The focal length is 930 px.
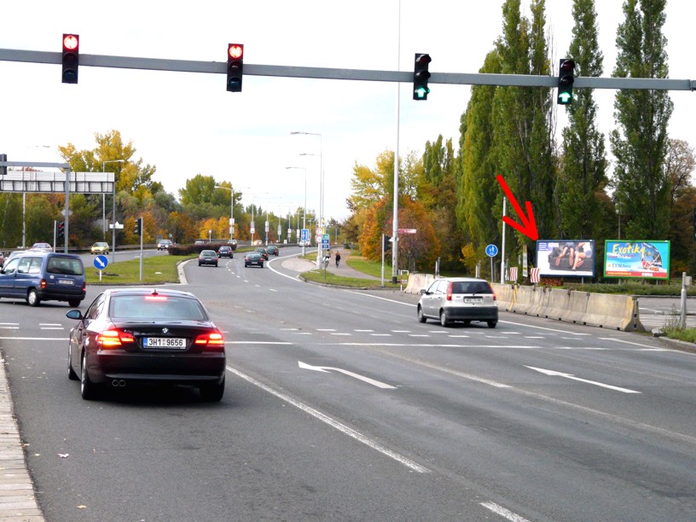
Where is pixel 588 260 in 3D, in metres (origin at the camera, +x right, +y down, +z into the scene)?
(13.19, -0.02, 50.97)

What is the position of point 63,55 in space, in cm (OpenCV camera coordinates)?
(-565, -409, 1842)

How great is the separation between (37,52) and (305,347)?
8417 mm

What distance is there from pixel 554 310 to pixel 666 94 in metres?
26.9

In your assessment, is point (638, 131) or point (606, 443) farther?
point (638, 131)

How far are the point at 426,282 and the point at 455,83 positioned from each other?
113ft

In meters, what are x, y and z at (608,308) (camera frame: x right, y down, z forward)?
(8.64, 1.57, 30.75)

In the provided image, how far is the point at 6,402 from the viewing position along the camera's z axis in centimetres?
1127

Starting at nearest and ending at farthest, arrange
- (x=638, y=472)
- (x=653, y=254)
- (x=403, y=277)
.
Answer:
(x=638, y=472)
(x=653, y=254)
(x=403, y=277)

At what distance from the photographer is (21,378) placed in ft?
46.0

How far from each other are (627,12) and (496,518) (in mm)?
55552

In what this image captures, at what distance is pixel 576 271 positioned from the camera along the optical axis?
168 ft

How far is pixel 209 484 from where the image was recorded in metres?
7.55

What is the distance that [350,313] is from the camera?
3491cm

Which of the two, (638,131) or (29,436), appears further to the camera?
(638,131)

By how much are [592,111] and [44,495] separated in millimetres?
55472

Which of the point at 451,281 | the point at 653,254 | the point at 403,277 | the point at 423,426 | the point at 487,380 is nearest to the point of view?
the point at 423,426

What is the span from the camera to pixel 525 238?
193 feet

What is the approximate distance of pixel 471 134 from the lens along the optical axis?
246 ft

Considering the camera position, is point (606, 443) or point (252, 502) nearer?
point (252, 502)

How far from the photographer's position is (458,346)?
73.5 ft

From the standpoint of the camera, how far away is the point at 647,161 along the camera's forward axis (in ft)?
186

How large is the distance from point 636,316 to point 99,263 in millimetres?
28471
